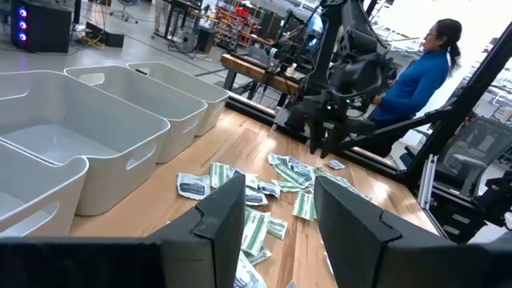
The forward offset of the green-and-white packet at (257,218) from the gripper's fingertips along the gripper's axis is 21.2 cm.
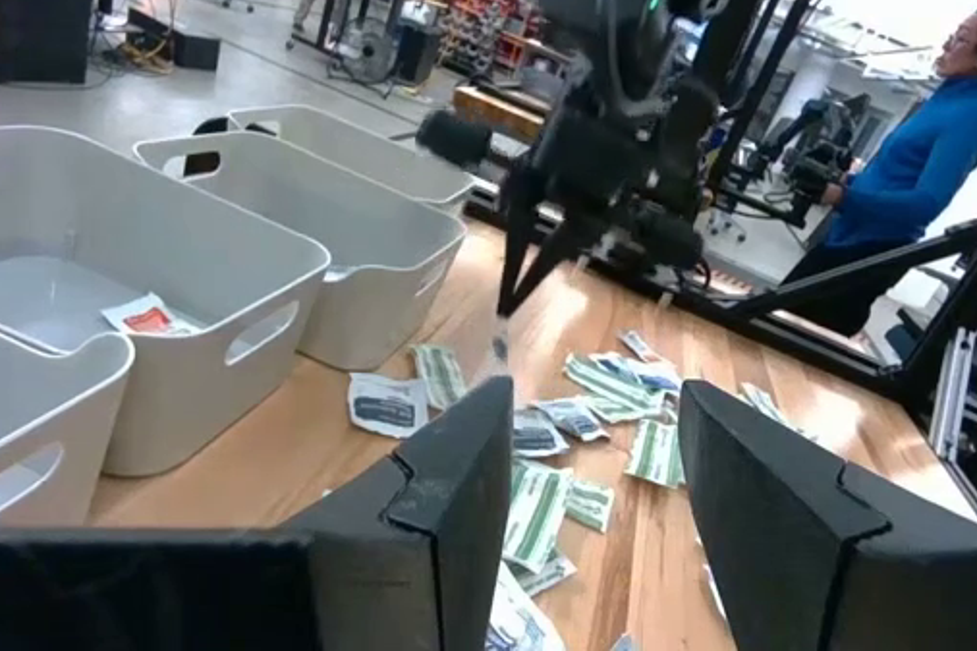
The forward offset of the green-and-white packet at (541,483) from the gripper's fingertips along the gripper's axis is 21.1 cm.
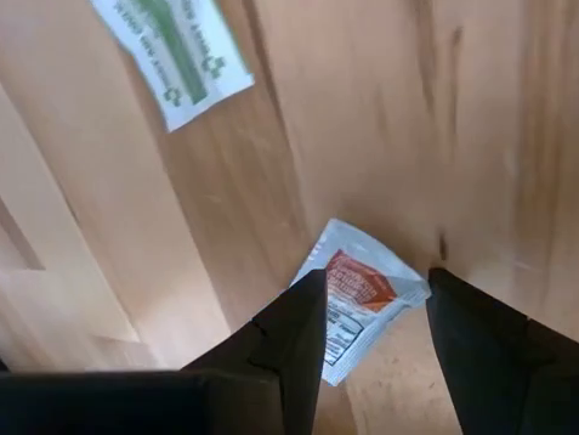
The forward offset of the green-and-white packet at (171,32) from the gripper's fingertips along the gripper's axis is 1.1 cm.
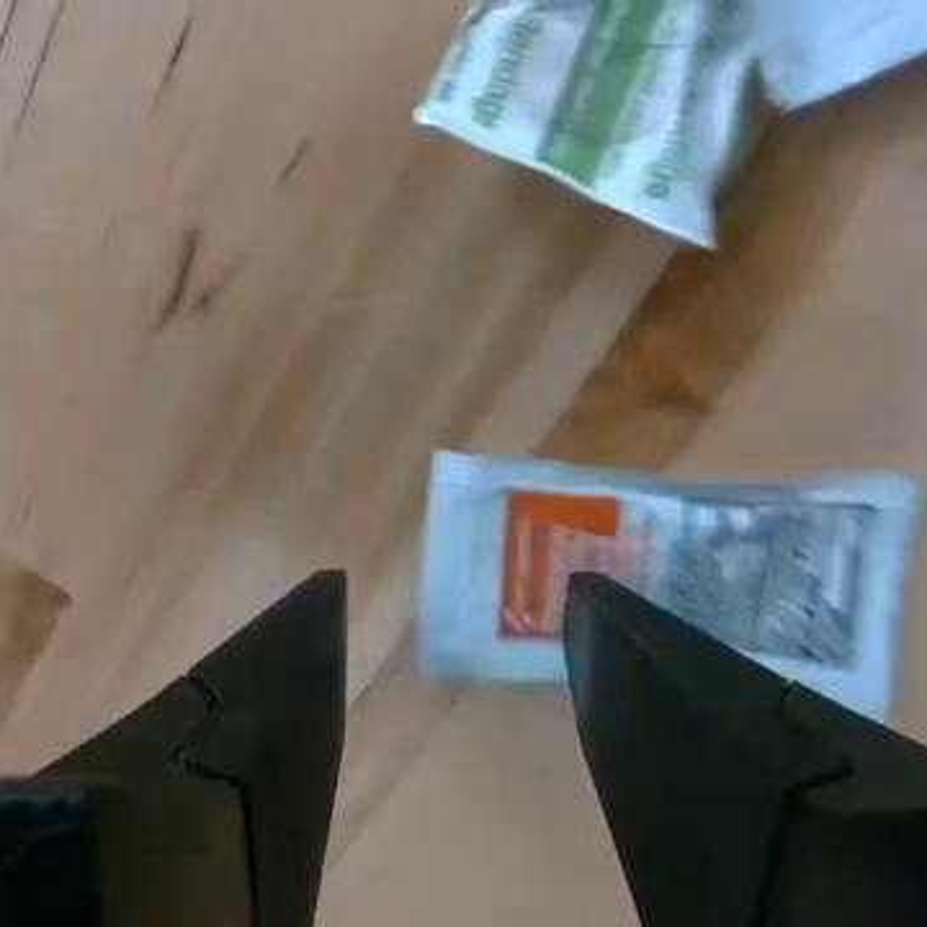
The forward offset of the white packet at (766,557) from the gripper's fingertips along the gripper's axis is 0.8 cm.
